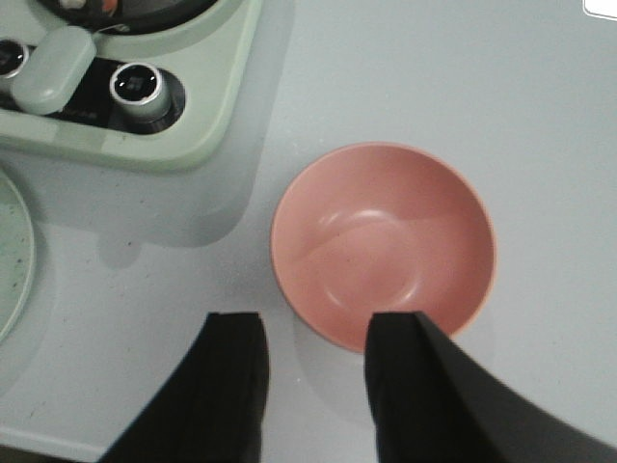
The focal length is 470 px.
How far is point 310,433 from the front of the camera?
0.305m

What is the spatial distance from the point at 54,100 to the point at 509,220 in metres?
0.311

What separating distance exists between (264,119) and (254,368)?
0.303m

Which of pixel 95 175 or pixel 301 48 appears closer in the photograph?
pixel 95 175

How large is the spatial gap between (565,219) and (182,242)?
0.281m

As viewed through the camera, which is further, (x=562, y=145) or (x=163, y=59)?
(x=562, y=145)

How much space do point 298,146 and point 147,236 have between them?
132 mm

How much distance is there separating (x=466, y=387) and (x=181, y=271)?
0.283m

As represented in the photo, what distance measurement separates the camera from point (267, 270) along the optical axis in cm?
33.9

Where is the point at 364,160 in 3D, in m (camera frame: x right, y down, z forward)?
(0.039, -0.039, 0.311)

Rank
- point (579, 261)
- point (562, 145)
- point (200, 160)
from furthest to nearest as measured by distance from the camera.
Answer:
point (562, 145) → point (579, 261) → point (200, 160)

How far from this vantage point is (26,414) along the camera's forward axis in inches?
12.03

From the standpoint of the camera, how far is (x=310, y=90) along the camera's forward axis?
0.386m

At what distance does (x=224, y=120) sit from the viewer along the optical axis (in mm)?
318

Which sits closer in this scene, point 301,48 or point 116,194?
point 116,194

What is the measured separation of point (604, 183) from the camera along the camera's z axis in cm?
36.3

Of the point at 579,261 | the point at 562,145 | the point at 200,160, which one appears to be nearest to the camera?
the point at 200,160

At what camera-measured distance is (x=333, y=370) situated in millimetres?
318

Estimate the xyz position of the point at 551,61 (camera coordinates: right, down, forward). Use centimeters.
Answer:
(20.5, -13.2, 39.9)

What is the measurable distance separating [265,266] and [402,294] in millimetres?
98

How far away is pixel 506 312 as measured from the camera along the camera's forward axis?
33.1cm

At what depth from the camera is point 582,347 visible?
0.324m

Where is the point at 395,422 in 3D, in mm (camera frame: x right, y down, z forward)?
(14, 32, 76)
